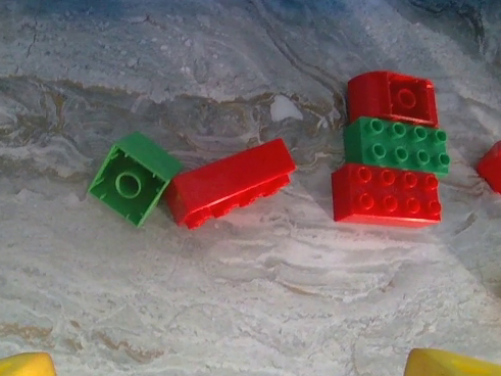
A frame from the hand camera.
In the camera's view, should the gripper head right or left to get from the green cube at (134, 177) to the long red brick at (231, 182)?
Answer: right
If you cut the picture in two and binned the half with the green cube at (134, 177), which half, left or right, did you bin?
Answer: left
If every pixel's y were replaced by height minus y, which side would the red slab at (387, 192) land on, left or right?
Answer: right
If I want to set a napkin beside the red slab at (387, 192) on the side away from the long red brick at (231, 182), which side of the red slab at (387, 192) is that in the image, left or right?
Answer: right
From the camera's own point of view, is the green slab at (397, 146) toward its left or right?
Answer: right
